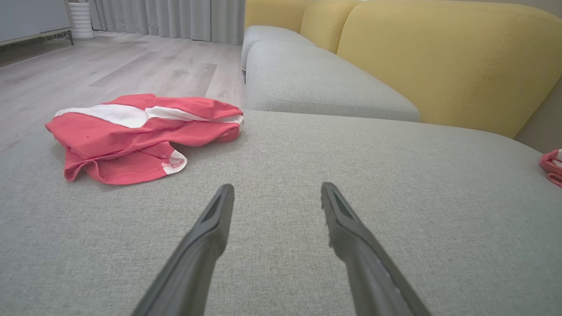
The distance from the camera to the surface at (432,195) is 27.9 cm.
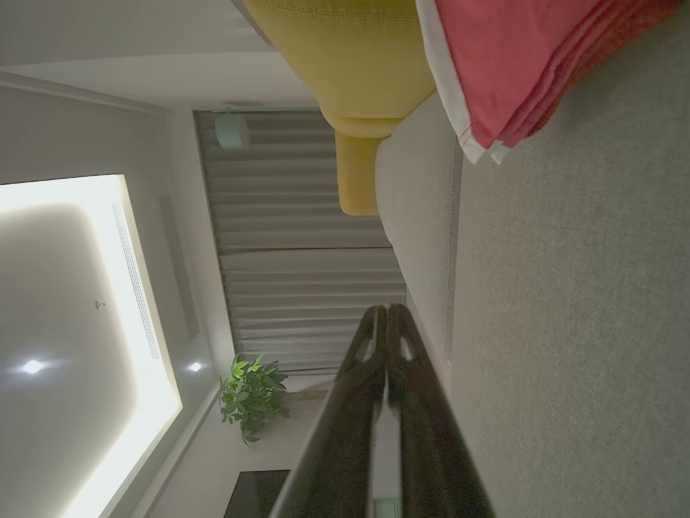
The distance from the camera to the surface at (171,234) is 369.4 cm.
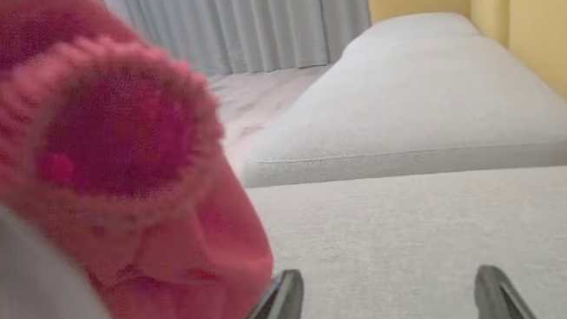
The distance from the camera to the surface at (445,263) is 25.0 cm.
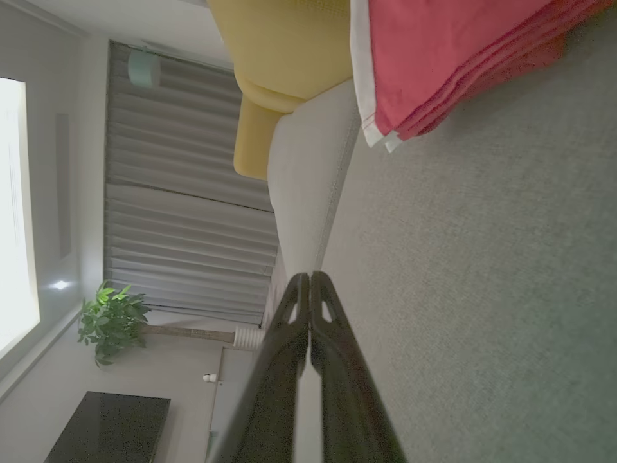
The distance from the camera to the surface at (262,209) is 402.6 cm.
